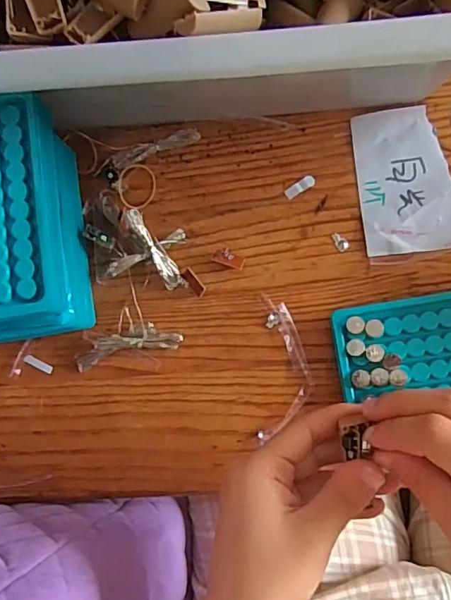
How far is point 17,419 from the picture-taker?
0.36 m

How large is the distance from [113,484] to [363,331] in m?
0.20

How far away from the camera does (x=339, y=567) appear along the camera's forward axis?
352 millimetres

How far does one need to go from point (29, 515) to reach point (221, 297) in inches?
7.60

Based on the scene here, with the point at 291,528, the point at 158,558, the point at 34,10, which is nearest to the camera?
the point at 291,528

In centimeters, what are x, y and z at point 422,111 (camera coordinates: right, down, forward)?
(13.3, -12.7, 34.3)

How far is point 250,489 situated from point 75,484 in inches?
6.63

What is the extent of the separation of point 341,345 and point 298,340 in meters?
0.03

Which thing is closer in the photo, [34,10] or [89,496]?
[34,10]

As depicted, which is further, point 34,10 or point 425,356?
point 425,356

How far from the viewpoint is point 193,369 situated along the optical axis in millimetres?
347

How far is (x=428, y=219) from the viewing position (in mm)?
334

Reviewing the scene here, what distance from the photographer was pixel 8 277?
28.7 cm

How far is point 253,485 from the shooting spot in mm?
234

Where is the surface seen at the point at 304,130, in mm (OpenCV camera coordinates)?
(55, -118, 355)

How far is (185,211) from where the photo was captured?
0.36 m

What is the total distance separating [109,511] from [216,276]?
0.585ft

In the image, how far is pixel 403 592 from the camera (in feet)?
1.08

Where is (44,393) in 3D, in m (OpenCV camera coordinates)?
(-0.130, 0.067, 0.359)

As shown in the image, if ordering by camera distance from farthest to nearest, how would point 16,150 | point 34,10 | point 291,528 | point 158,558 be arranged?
1. point 158,558
2. point 16,150
3. point 34,10
4. point 291,528

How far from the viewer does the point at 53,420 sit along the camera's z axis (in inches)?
14.01

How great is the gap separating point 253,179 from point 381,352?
14.8 centimetres

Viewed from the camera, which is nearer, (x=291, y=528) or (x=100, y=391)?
(x=291, y=528)
